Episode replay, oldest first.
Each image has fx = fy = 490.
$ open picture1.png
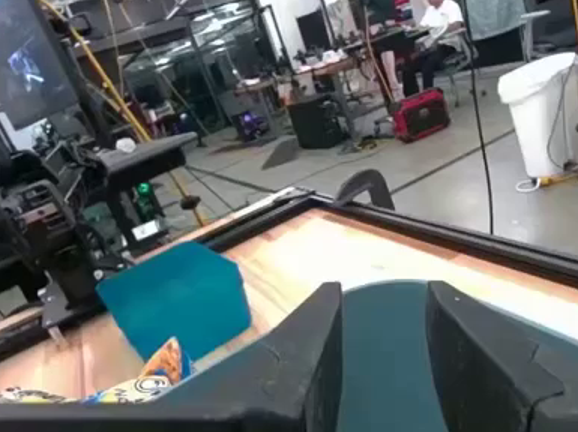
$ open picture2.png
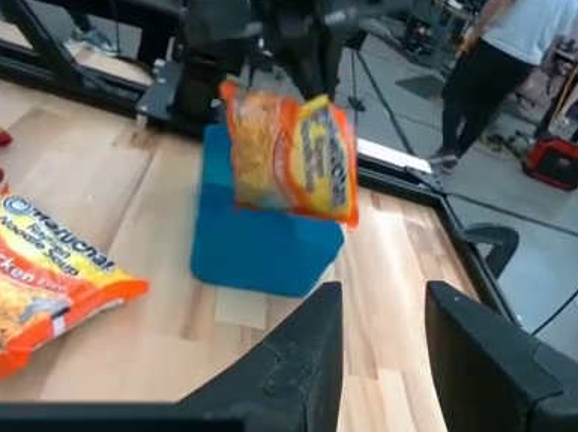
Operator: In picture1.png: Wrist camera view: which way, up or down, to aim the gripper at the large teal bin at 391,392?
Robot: In the picture, down.
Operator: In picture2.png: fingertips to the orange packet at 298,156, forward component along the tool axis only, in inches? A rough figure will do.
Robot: Looks like 10 inches.
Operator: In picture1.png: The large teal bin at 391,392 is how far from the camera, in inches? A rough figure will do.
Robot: Roughly 11 inches from the viewpoint.
